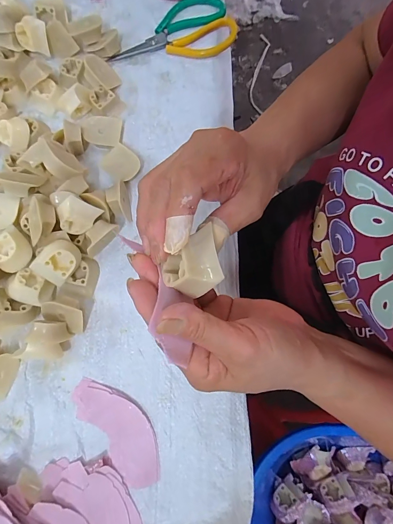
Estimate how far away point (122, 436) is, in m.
0.337
